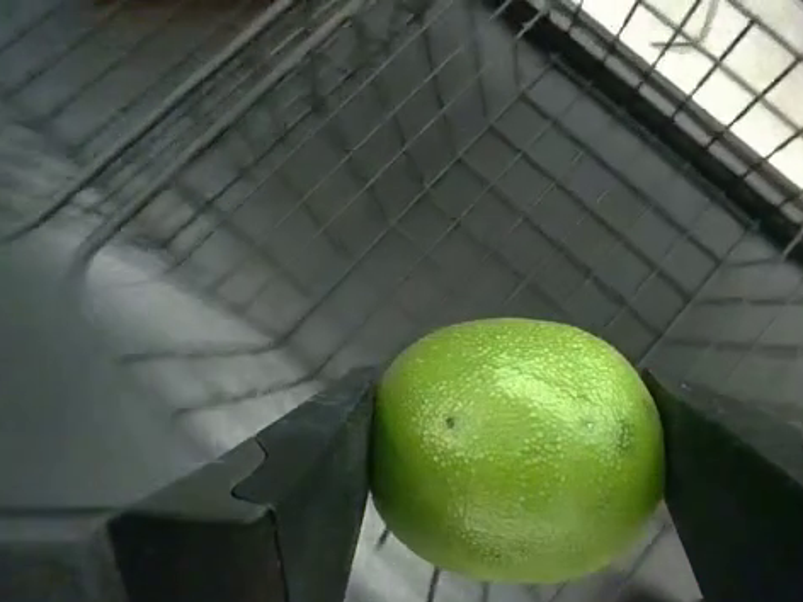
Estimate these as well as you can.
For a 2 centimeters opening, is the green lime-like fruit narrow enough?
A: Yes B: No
B
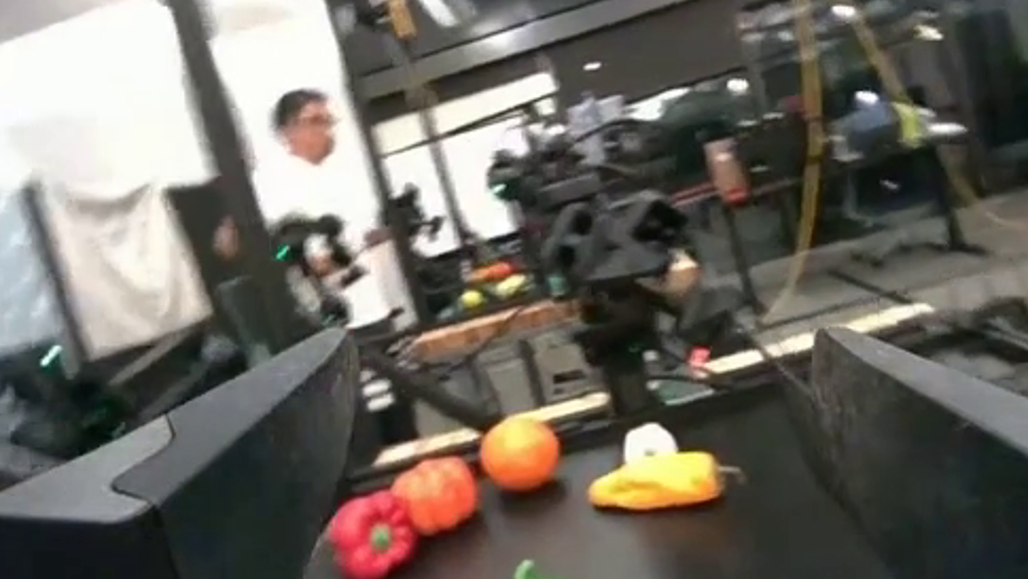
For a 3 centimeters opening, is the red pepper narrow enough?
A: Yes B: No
B
